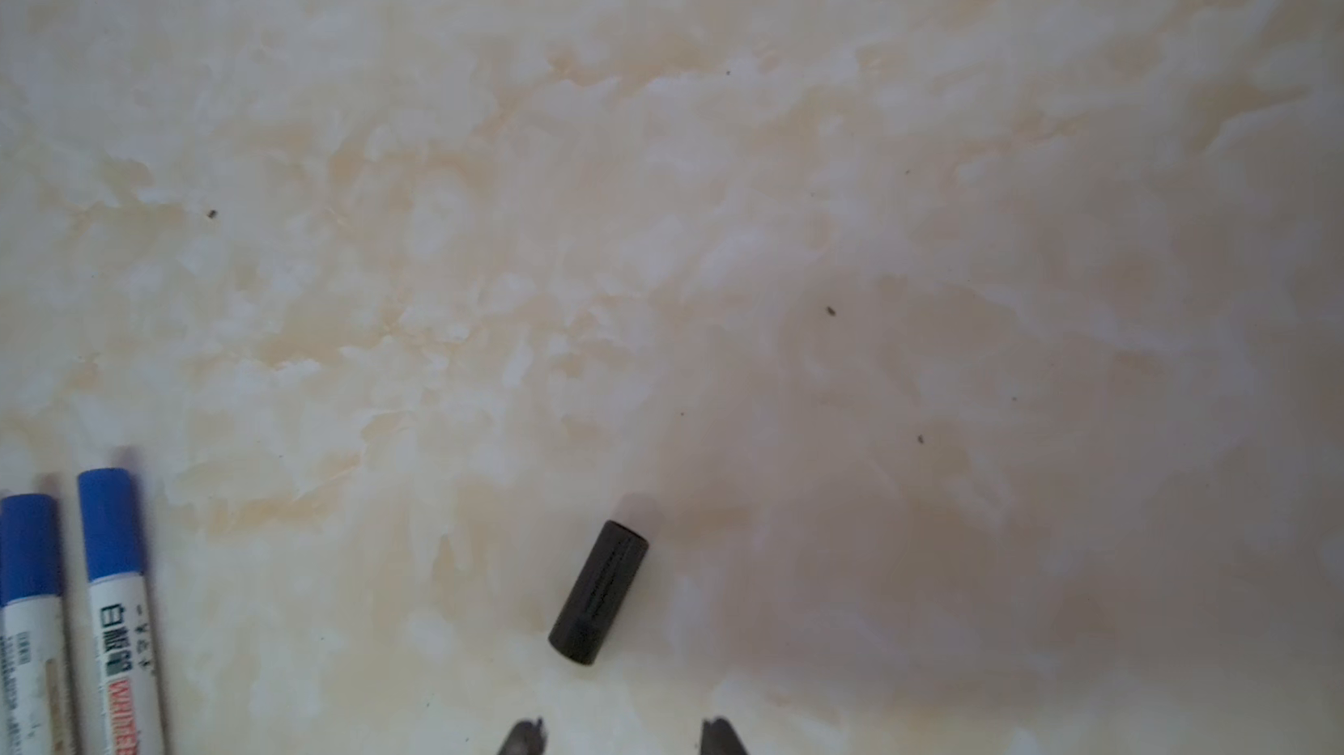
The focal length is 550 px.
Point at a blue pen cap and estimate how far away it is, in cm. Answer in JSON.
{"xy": [107, 492], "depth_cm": 18.1}
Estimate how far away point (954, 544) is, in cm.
13.6
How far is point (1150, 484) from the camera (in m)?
0.129
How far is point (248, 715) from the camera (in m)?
0.173
